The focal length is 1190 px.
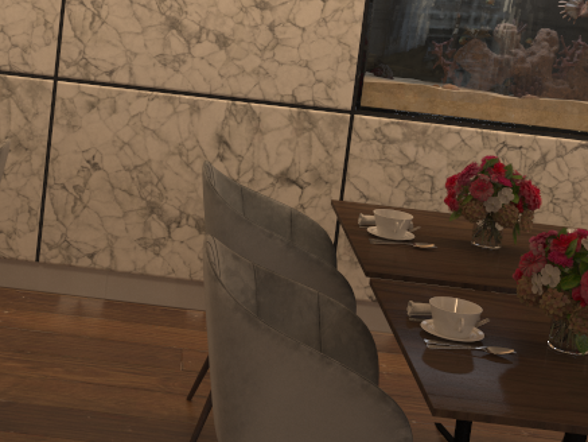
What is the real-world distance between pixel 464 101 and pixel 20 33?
187 centimetres

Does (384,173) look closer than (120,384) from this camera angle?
No

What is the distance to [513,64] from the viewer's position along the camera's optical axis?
16.5 feet

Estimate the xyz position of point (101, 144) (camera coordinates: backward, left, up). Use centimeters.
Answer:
(-495, 80, 31)

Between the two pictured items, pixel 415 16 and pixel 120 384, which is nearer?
pixel 120 384

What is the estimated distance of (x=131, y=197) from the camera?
501cm

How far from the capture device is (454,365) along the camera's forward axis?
2.73 m

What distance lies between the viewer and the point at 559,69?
198 inches

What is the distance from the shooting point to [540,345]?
9.71 ft

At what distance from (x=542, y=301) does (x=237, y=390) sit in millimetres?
739

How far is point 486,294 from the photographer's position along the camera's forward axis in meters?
3.33

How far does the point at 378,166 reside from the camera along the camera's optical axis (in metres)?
5.05

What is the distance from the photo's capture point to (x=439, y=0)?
4925 millimetres

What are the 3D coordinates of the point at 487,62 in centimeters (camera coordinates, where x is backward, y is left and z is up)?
(-500, -80, 66)

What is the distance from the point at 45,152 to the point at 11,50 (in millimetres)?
453

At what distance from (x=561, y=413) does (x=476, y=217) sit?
129 cm

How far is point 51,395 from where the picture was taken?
13.3 ft

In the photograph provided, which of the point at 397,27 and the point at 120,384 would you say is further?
the point at 397,27

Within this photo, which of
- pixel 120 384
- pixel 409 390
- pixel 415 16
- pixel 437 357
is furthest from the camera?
pixel 415 16

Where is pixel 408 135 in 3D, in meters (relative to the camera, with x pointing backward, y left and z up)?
(-5.03, -0.47, 0.36)

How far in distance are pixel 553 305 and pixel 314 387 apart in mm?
595

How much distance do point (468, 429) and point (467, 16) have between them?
1.78 meters

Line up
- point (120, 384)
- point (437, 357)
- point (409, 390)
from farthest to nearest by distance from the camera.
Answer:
point (409, 390), point (120, 384), point (437, 357)
